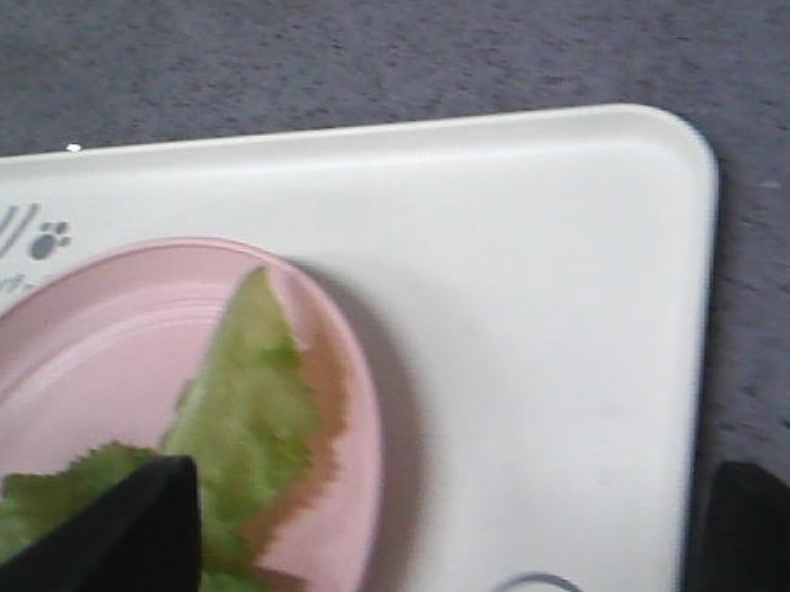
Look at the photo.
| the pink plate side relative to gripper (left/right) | Left |
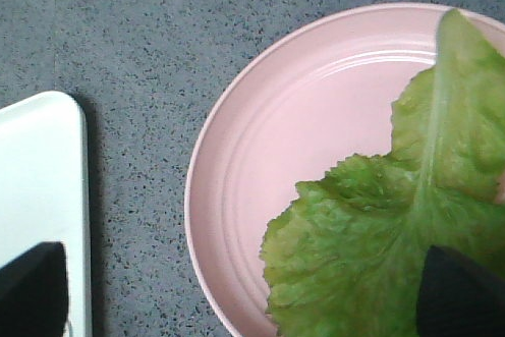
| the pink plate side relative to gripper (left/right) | Right |
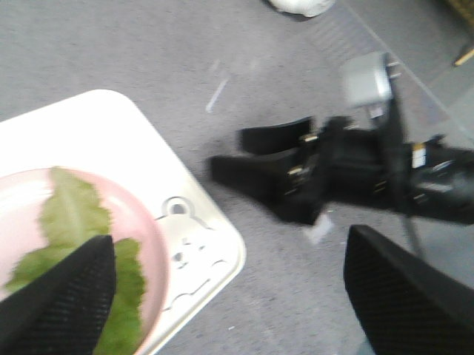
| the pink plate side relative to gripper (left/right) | Left |
